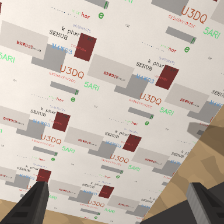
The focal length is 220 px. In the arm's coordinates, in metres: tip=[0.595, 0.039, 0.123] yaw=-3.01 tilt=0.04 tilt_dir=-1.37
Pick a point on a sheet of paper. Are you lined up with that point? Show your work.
Sheet of paper: at (102, 98)
Going straight down, the gripper lands at: (108, 94)
Error right in the image: about -0.005 m
Error up in the image: about -0.003 m
Image right, in the arm's axes = (cos(yaw), sin(yaw)) = (cos(-3.01), sin(-3.01)) = (-0.991, -0.131)
Image up, in the arm's axes = (-sin(yaw), cos(yaw)) = (0.131, -0.991)
Move = error right * image right + error up * image up = -0.005 * (-0.991, -0.131) + (-0.003) * (0.131, -0.991) = (0.005, 0.004) m
New position = tip + move = (0.595, 0.039) + (0.005, 0.004) = (0.600, 0.043) m
Length of the move = sqrt(0.005^2 + 0.004^2) = 0.006 m
Lined up (within 0.02 m)? 0.006 < 0.02, so yes
